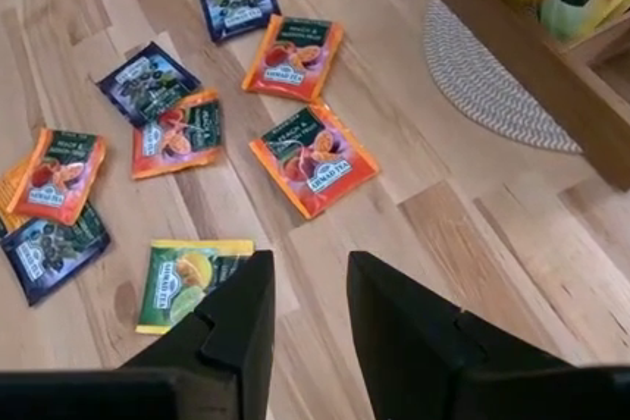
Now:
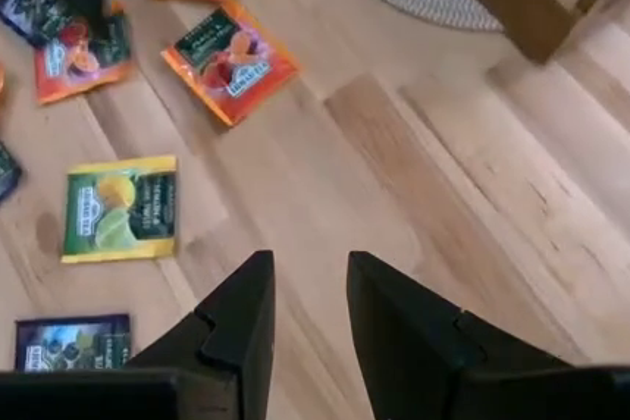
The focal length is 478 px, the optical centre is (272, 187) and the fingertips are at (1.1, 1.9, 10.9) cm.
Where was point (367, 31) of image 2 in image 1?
[446, 141]
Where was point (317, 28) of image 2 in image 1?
[397, 134]
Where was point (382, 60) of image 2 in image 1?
[459, 171]
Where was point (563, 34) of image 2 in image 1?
out of view
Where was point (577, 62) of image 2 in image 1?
out of view
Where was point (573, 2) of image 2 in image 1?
out of view
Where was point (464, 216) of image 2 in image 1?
[537, 337]
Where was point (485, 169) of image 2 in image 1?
[561, 290]
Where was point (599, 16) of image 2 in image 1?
out of view
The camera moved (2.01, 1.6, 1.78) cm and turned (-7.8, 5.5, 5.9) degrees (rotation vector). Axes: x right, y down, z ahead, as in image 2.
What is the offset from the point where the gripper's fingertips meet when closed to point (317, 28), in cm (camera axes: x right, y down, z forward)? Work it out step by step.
In image 1: (397, 134)
Lens distortion: small
With the camera's turn undone = (397, 134) rotated by (7.8, -5.5, -5.9) degrees = (342, 58)
Disparity in y = 58 - 28 = 30 px
Pixels from centre = 58 - 187 = -129 px
Depth = (focal length * move down - pixels from centre * move ahead) / disparity = (478 * 1.6 - (-129) * 1.78) / 30 = (764.8 - (-229.62)) / 30 = 994.42 / 30 = 33.1 cm
Right of the camera = (x - centre x) * depth / focal length = (317 - 272) * 33.1 / 478 = 3.1 cm
Down from the camera = (y - centre y) * depth / focal length = (28 - 187) * 33.1 / 478 = -11.0 cm
From the fingertips = (right, down, depth) - fingertips = (3.1, -11.0, 33.1) - (1.1, 1.9, 10.9) = (2.0, -12.9, 22.2) cm
Would the fingertips close on that exact spot? no
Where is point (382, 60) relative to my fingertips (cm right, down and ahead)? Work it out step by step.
In image 1: (459, 171)
Lens distortion: small
With the camera's turn undone = (459, 171) rotated by (7.8, -5.5, -5.9) degrees = (405, 90)
Disparity in y = 90 - 60 = 30 px
Pixels from centre = 90 - 187 = -97 px
Depth = (focal length * move down - pixels from centre * move ahead) / disparity = (478 * 1.6 - (-97) * 1.78) / 30 = (764.8 - (-172.66)) / 30 = 937.46 / 30 = 31.2 cm
Right of the camera = (x - centre x) * depth / focal length = (382 - 272) * 31.2 / 478 = 7.2 cm
Down from the camera = (y - centre y) * depth / focal length = (60 - 187) * 31.2 / 478 = -8.3 cm
From the fingertips = (right, down, depth) - fingertips = (7.2, -8.3, 31.2) - (1.1, 1.9, 10.9) = (6.1, -10.2, 20.3) cm
Would the fingertips close on that exact spot? no
